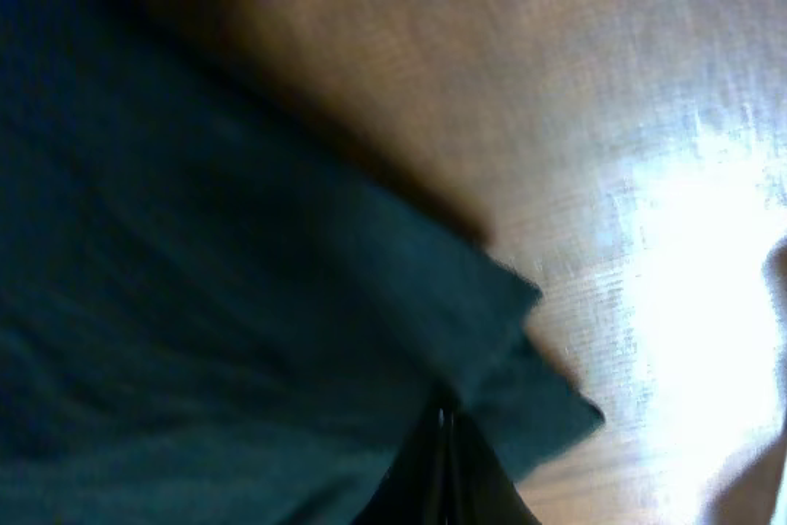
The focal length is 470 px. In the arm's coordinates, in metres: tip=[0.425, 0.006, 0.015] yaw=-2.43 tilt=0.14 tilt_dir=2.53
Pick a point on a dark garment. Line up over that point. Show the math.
Dark garment: pixel (236, 312)
Going straight down, the gripper lands at: (441, 371)
Offset right in the picture ≈ -0.045 m
Offset up in the picture ≈ 0.015 m
Picture right, in the arm's axes = (cos(yaw), sin(yaw)) = (cos(-2.43), sin(-2.43)) = (-0.757, -0.653)
Picture up, in the arm's axes = (-sin(yaw), cos(yaw)) = (0.653, -0.757)
Move = offset right · picture right + offset up · picture up = -0.045 · (-0.757, -0.653) + 0.015 · (0.653, -0.757) = (0.044, 0.018) m
Goal = tip + move = (0.425, 0.006) + (0.044, 0.018) = (0.469, 0.024) m
Distance to move = √(0.044² + 0.018²) = 0.048 m
Lined up already (within 0.02 m)? 0.048 ≥ 0.02, so no
